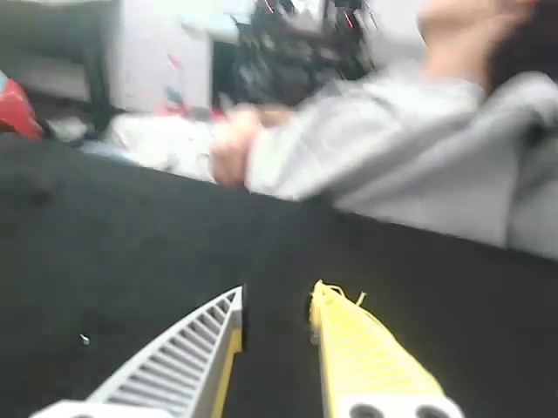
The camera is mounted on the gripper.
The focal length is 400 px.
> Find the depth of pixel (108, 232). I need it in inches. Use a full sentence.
From the viewpoint of this photo, pixel (108, 232) is 15.1 inches away.
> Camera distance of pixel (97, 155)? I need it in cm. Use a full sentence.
Pixel (97, 155) has a depth from the camera of 49.7 centimetres.
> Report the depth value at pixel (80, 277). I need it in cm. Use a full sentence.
The distance from the camera to pixel (80, 277) is 33.3 centimetres.
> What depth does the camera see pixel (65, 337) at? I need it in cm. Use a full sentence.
Pixel (65, 337) has a depth from the camera of 28.5 centimetres.
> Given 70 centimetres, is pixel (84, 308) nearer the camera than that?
Yep.
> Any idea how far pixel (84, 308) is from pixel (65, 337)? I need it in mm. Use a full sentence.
The actual distance between pixel (84, 308) and pixel (65, 337) is close to 27 millimetres.
